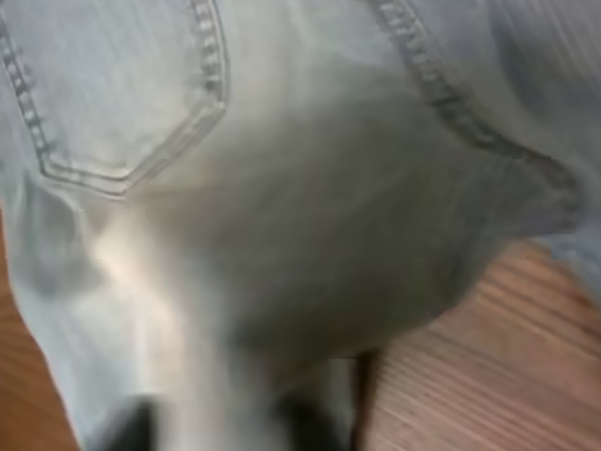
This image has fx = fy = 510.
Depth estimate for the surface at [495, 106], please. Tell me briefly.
18.9 cm.
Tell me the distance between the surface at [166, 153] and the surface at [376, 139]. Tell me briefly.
About 9.6 cm apart.
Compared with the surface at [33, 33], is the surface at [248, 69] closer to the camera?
Yep.
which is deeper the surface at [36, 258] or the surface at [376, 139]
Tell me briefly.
Farther: the surface at [36, 258]
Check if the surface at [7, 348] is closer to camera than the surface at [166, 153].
Nope.
